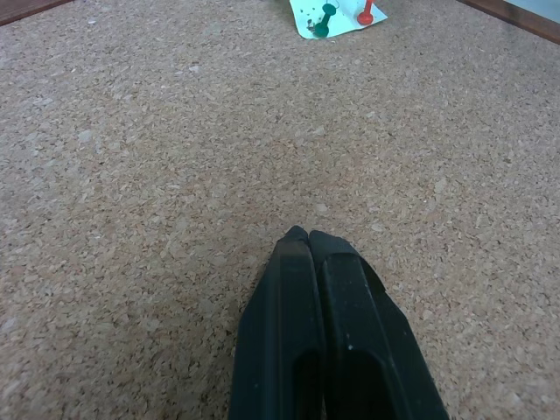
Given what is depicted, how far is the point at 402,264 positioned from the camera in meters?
0.104

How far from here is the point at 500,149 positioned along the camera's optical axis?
0.137 m

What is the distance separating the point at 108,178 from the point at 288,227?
0.197 ft

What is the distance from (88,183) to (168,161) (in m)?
0.026

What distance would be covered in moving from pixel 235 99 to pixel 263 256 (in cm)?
6.9

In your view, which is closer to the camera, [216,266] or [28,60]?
[216,266]

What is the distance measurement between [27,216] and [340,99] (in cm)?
11.9

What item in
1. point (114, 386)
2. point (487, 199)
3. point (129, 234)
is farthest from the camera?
point (487, 199)

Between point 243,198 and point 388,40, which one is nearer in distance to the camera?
point 243,198

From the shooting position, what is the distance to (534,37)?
18.8 cm

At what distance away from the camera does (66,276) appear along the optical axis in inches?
3.65

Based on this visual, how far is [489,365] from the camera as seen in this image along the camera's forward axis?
0.299 ft

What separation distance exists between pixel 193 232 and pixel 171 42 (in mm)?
99

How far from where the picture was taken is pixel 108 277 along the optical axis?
0.094 meters

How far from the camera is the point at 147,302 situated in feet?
0.299

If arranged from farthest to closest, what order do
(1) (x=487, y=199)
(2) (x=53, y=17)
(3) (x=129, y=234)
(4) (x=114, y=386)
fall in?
1. (2) (x=53, y=17)
2. (1) (x=487, y=199)
3. (3) (x=129, y=234)
4. (4) (x=114, y=386)

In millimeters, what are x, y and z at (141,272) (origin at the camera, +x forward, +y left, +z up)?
(95, 39, -17)

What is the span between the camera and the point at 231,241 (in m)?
0.103

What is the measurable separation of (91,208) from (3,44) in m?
0.097

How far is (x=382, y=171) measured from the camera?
124 millimetres

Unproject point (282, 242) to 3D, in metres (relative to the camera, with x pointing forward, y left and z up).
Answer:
(0.090, -0.001, -0.008)

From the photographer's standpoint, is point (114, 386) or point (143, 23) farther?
point (143, 23)

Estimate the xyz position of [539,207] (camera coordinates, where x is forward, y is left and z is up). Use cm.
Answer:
(12.2, -9.3, 0.2)
